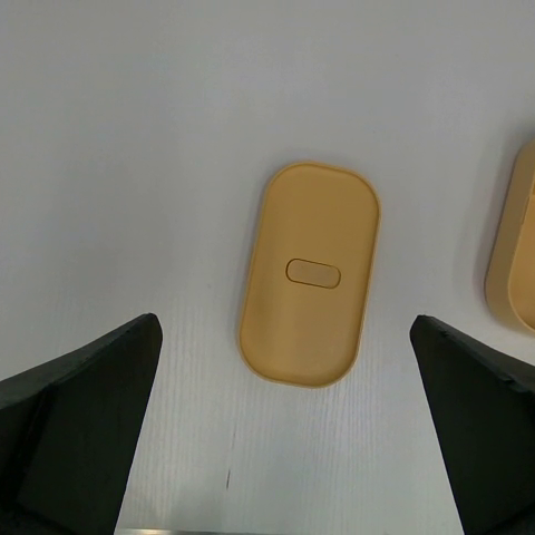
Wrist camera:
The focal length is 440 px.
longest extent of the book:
Book not found.
